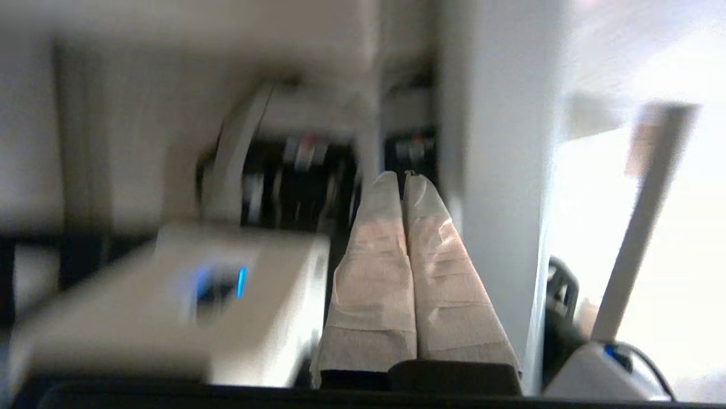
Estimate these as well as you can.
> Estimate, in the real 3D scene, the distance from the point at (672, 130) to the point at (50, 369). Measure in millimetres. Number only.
552
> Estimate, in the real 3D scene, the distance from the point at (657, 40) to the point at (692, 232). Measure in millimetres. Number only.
221
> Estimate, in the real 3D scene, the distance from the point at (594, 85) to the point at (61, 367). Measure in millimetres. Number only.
474
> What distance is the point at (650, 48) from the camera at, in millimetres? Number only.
350
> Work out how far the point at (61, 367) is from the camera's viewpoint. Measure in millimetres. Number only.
192
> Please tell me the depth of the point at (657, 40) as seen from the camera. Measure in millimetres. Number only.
347
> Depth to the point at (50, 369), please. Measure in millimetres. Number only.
190
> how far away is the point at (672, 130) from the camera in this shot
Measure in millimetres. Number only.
383
